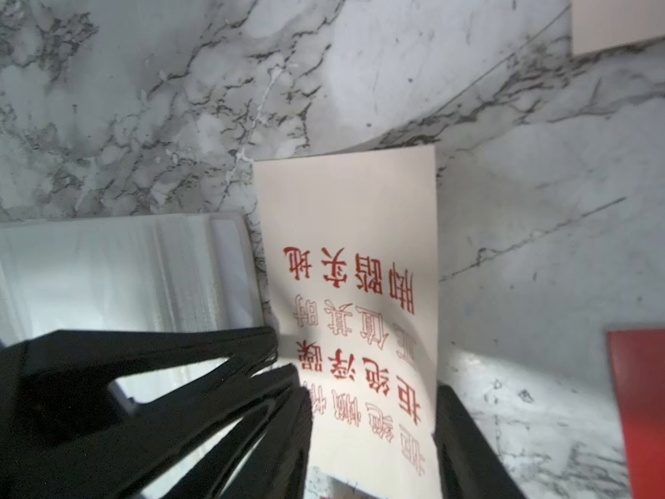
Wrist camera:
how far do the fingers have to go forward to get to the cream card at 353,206 About 0.049 meters
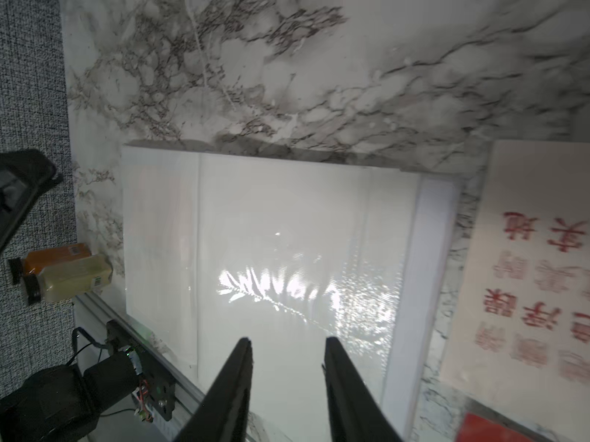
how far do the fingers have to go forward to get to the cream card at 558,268 About 0.043 meters
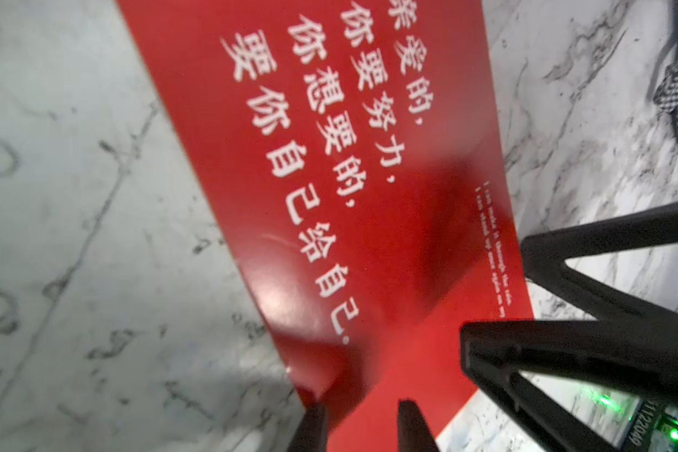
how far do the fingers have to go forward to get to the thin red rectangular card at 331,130 About 0.017 meters
